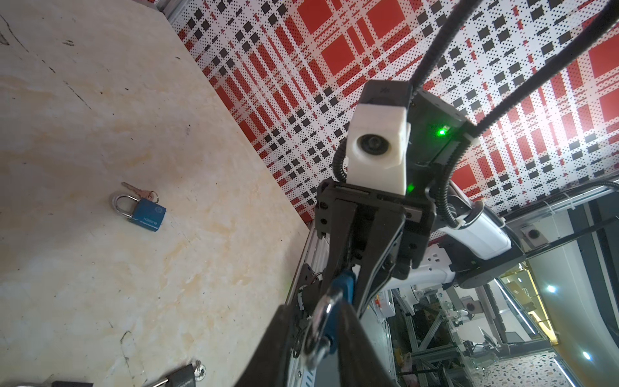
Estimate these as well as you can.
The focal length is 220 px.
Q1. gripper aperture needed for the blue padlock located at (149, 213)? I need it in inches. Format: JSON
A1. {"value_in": 1.3}

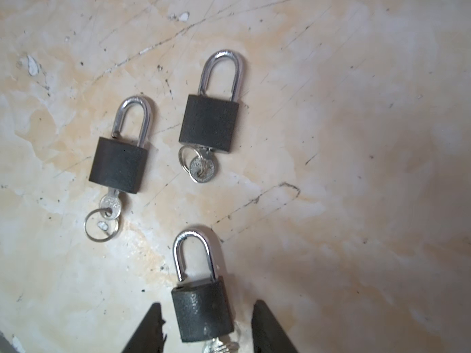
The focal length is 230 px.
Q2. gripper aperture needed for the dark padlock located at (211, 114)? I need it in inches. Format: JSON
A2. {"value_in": 1.1}

